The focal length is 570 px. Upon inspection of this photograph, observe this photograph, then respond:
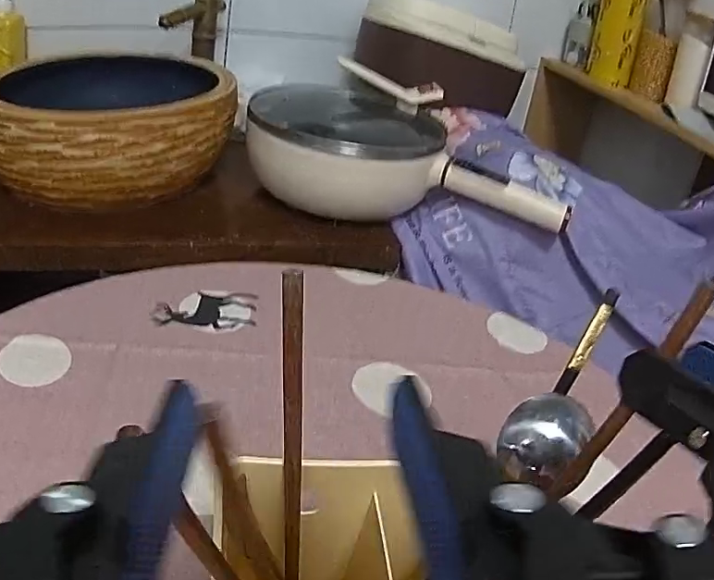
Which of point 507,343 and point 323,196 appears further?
point 323,196

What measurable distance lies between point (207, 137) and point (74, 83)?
0.322 meters

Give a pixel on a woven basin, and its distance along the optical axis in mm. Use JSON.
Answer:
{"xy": [108, 128], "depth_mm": 576}

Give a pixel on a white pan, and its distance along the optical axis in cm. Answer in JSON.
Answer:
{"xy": [344, 165], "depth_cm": 67.6}

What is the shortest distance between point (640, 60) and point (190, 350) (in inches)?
40.69

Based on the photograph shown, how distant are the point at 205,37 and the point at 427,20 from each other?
0.373 meters

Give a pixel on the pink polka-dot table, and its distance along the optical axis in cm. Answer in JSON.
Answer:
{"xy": [76, 364], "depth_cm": 45.4}

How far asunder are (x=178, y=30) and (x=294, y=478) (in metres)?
0.924

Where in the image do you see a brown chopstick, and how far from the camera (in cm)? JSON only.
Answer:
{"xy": [293, 419], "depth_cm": 22.0}

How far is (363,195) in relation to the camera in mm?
709

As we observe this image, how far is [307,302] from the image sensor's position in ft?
1.954

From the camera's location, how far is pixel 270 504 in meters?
0.242

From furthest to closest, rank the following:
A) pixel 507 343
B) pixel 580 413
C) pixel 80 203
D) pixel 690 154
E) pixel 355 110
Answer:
pixel 690 154, pixel 355 110, pixel 80 203, pixel 507 343, pixel 580 413

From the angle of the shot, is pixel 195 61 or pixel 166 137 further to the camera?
pixel 195 61

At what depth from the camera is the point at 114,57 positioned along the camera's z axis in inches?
32.65

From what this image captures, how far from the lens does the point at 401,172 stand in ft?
2.305

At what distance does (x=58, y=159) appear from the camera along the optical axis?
580 mm

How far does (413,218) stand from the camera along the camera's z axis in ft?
2.567

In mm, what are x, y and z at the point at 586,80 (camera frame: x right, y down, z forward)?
(483, -417, 1046)

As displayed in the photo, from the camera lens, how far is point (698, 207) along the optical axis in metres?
0.761

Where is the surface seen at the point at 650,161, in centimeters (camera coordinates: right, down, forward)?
(64.1, -26.1, 108.8)
